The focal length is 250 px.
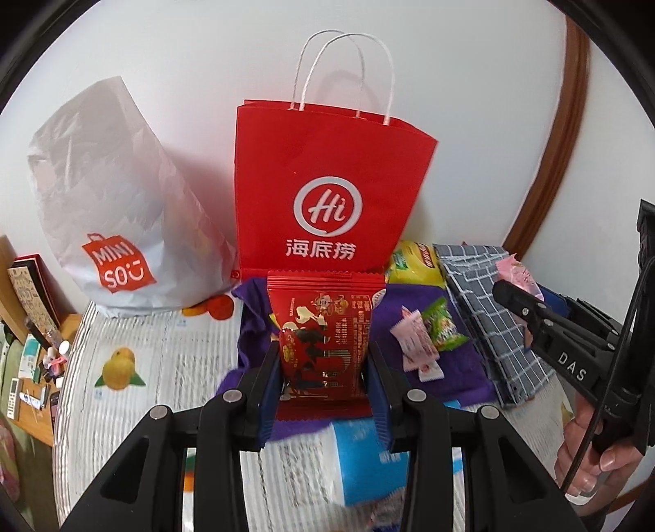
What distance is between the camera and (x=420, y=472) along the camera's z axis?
4.4 cm

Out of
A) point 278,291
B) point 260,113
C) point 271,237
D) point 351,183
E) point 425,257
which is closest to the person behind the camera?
point 278,291

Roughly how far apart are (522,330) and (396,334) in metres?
0.30

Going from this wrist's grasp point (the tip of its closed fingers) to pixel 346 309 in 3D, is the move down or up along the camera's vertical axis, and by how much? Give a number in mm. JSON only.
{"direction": "up", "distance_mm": 24}

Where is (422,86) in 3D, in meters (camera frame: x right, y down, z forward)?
(0.164, -0.325, 0.295)

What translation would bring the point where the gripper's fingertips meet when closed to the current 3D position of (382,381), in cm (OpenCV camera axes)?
(2.2, 0.0, -4.7)

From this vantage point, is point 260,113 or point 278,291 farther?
point 260,113

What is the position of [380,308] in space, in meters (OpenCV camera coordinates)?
(0.092, 0.039, 0.397)

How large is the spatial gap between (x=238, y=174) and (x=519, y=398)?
0.49 metres

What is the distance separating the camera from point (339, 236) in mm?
332

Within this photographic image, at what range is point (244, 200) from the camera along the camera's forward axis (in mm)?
274

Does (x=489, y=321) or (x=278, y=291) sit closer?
(x=278, y=291)

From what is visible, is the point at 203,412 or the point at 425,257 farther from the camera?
the point at 425,257

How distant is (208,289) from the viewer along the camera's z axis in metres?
0.34

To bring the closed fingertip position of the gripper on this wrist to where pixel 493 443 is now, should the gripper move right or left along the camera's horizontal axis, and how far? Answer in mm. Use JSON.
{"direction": "right", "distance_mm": 48}

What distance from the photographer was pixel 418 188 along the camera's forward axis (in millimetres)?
287

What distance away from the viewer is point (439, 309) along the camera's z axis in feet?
1.12

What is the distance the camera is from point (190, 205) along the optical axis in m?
0.28

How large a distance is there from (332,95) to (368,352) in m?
0.36

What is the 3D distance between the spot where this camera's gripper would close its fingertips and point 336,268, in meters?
0.25

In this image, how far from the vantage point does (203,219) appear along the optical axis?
305 mm

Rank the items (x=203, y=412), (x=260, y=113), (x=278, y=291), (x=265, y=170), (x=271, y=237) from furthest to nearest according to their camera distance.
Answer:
(x=271, y=237) > (x=265, y=170) > (x=260, y=113) > (x=278, y=291) > (x=203, y=412)

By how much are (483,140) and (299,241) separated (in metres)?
0.43

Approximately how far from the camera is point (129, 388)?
0.23m

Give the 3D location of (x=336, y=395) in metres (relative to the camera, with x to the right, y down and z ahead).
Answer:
(0.006, 0.049, 0.104)

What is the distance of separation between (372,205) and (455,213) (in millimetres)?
307
